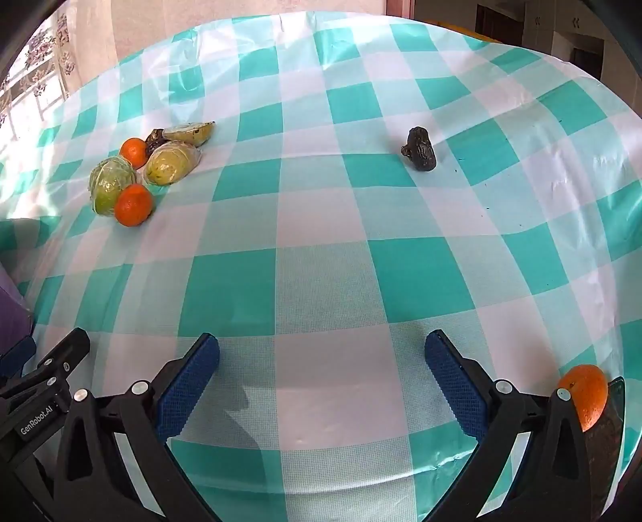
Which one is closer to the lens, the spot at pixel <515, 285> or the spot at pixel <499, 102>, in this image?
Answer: The spot at pixel <515, 285>.
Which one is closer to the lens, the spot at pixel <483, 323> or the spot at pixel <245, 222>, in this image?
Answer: The spot at pixel <483, 323>.
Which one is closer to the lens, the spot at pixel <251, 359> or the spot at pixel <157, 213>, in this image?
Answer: The spot at pixel <251, 359>.
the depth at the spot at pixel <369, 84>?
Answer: 23.5 centimetres.
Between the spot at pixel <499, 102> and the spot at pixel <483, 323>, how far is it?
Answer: 21.2 centimetres.
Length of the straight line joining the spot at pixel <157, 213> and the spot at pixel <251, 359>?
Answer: 15.8 centimetres.
